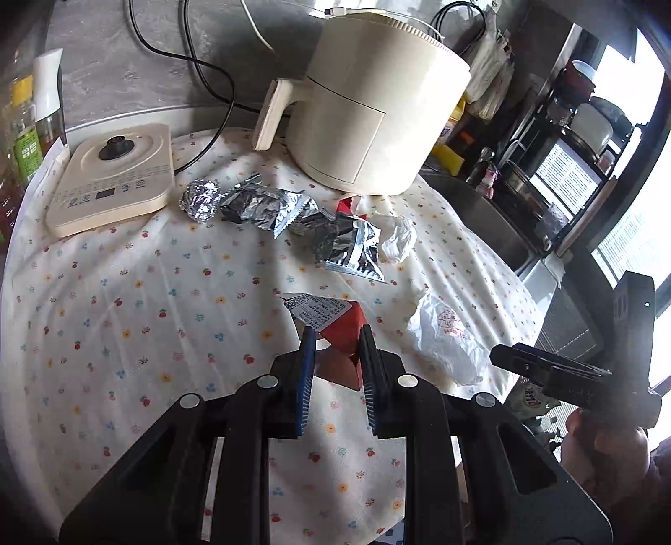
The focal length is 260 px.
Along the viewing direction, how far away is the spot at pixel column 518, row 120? 22.2 inches or so.
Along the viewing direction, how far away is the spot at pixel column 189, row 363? 6.2 inches or so.
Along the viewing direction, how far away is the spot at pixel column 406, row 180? 15.3 inches or so.
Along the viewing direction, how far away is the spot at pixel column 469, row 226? 27.3 inches or so.
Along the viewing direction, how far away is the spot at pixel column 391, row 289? 10.8 inches or so.
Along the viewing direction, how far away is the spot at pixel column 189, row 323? 7.0 inches or so.
